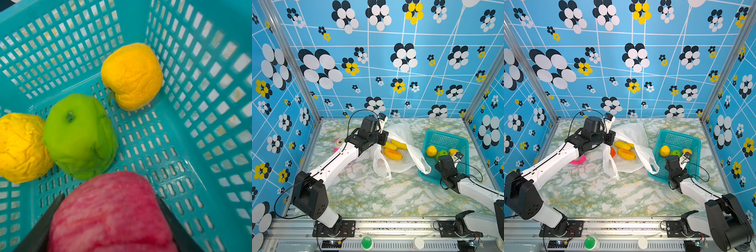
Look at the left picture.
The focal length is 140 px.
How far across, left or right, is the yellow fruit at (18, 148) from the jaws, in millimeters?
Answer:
left: 77 mm
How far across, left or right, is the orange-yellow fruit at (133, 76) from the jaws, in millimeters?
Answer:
right: 27 mm
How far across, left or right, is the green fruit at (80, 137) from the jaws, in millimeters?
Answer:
left: 18 mm
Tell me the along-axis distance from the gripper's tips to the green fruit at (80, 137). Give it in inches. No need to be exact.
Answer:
1 in
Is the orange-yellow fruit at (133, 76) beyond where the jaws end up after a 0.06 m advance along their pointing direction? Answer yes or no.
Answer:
yes
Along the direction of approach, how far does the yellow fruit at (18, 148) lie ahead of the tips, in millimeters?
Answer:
42 mm
